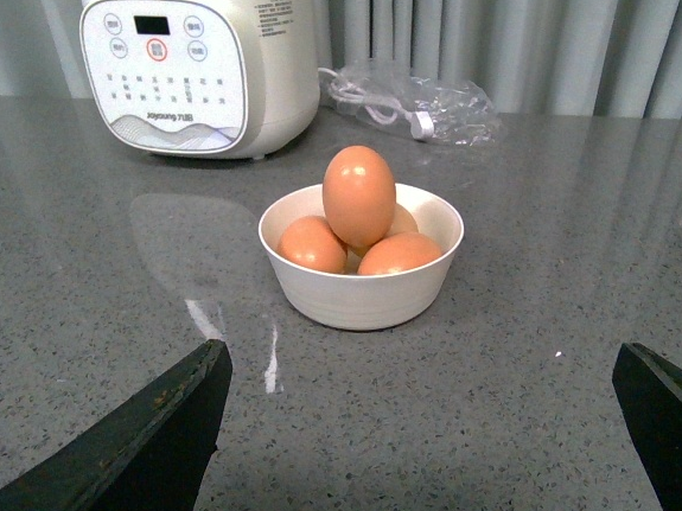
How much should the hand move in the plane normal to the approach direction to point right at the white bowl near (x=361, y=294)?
left: 1.6 cm / down: 7.0 cm

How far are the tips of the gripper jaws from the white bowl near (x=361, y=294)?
about 14.0 cm

